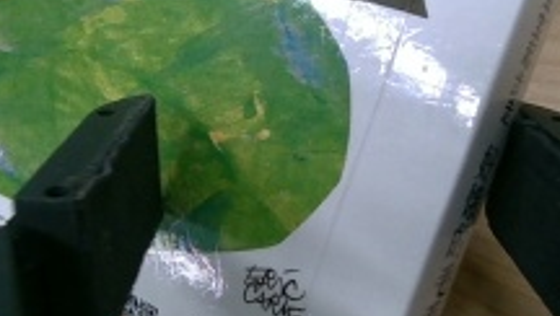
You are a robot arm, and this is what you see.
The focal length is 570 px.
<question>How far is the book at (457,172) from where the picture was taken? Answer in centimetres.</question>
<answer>~7.6 centimetres</answer>
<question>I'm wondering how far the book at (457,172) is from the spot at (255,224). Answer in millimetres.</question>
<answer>~31 millimetres</answer>
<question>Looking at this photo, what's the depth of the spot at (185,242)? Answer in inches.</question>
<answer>~3.6 inches</answer>
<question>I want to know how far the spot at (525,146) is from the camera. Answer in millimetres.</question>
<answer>~82 millimetres</answer>
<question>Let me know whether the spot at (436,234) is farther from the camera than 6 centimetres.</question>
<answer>yep</answer>
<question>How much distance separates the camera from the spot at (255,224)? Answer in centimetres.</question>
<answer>~8.7 centimetres</answer>
